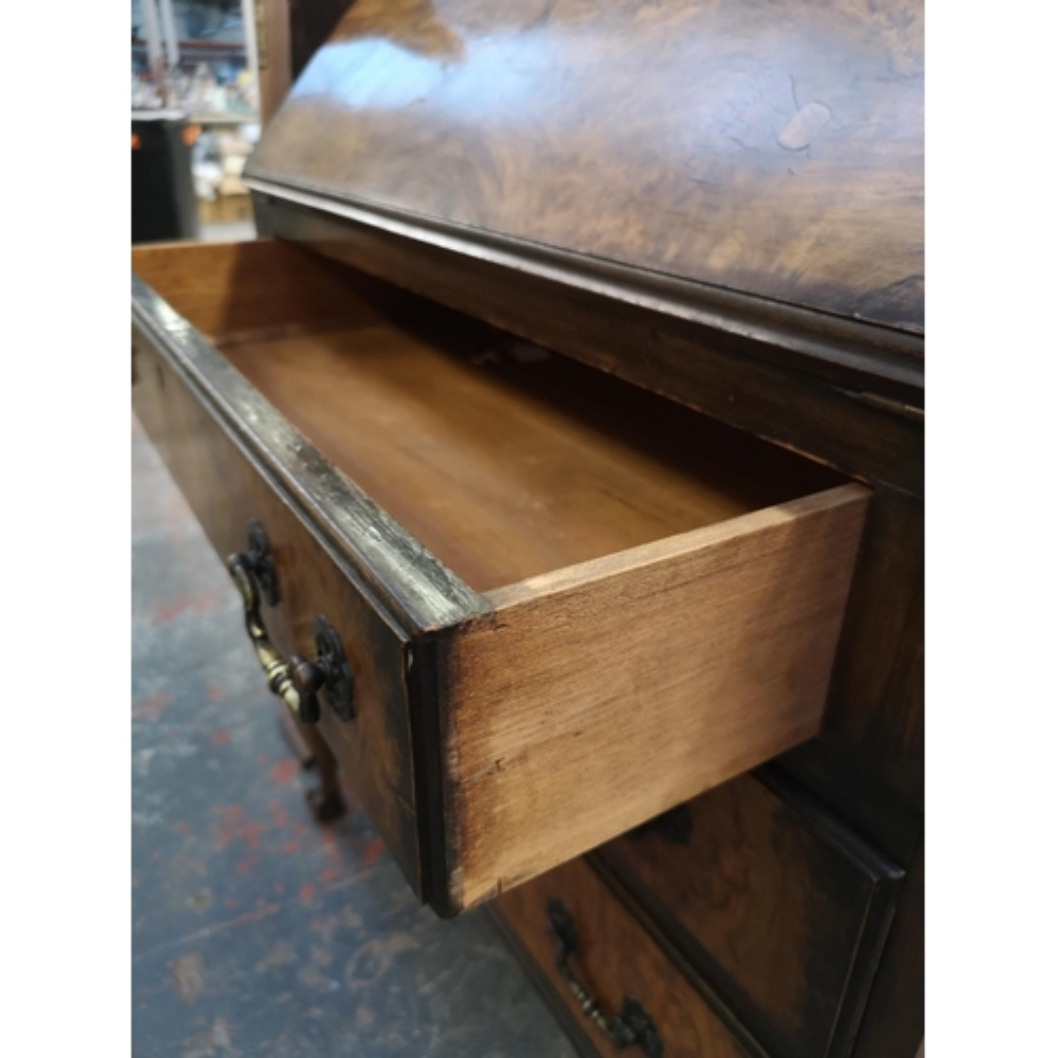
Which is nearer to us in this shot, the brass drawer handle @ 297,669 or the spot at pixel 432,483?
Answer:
the brass drawer handle @ 297,669
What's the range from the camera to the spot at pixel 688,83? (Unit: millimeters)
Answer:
780 mm
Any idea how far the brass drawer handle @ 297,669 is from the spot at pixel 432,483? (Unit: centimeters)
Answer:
25.0 cm
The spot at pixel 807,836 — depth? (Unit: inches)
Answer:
29.7 in
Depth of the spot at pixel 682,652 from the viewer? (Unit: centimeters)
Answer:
62.7 cm
